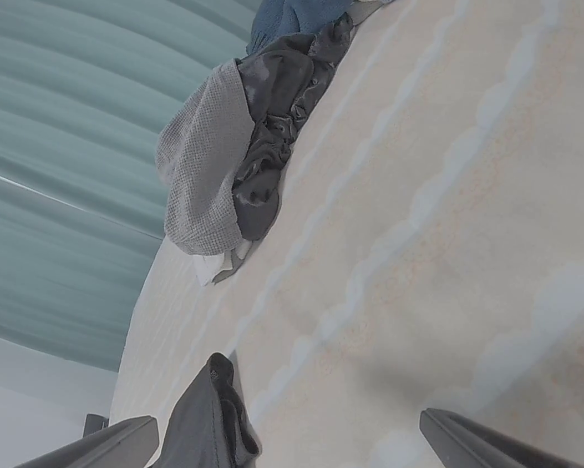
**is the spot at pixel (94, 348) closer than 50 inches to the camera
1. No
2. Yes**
1

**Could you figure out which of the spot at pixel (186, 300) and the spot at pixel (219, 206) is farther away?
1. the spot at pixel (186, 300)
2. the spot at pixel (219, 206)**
1

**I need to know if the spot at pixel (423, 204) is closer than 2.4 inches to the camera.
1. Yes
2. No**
2

